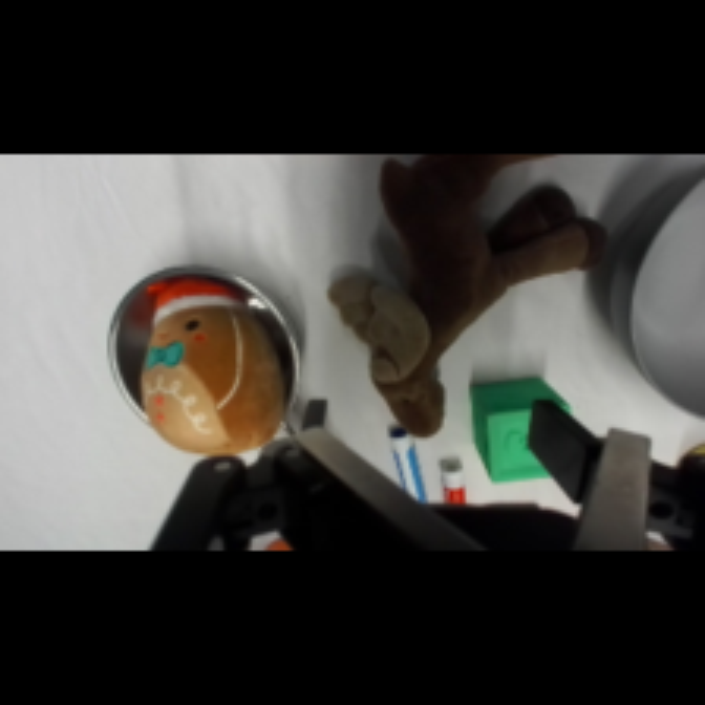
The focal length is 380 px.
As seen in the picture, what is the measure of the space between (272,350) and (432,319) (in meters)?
0.11

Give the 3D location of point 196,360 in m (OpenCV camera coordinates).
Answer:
(-0.093, 0.002, 0.226)

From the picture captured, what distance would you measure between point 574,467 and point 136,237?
0.31 m

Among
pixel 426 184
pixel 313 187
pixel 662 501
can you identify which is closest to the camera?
pixel 662 501

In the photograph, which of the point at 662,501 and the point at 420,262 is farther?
the point at 420,262

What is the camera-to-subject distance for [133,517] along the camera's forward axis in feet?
1.22

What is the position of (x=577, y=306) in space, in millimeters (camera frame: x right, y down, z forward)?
(168, -38, 286)

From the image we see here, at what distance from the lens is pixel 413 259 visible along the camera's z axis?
0.804 ft

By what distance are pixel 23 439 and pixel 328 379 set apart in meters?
0.29

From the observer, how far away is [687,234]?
0.26 meters

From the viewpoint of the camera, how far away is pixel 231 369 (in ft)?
0.75

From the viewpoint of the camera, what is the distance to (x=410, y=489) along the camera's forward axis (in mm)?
325

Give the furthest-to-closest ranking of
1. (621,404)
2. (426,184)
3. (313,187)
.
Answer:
(621,404)
(313,187)
(426,184)

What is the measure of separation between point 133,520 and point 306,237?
321 millimetres

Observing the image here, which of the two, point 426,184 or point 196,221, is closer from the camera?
point 426,184

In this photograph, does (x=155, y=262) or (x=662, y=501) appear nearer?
(x=662, y=501)

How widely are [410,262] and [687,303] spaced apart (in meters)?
0.21

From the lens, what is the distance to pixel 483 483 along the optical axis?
13.30 inches

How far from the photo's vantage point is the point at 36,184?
0.28 meters

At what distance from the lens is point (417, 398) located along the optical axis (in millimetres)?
265

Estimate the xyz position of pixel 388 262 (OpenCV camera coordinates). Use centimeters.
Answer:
(2.6, -7.0, 28.3)

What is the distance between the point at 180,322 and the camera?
0.24 metres

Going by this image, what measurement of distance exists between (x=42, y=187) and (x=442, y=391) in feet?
1.08
